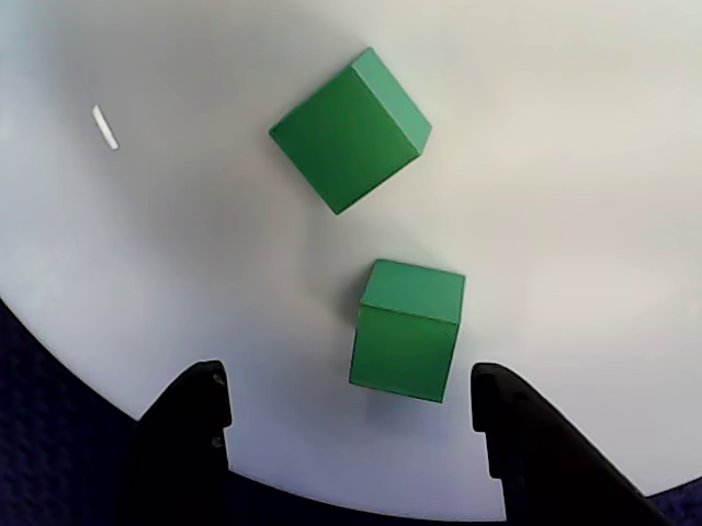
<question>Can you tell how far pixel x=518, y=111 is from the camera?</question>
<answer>Depth: 125 mm.</answer>
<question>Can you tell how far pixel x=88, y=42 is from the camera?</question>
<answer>Depth: 132 mm.</answer>
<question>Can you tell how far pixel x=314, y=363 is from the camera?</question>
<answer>Depth: 162 mm.</answer>
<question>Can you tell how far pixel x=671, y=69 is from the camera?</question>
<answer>Depth: 114 mm.</answer>
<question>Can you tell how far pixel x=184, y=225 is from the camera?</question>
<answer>Depth: 151 mm.</answer>
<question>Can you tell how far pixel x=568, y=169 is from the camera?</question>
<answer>Depth: 128 mm.</answer>
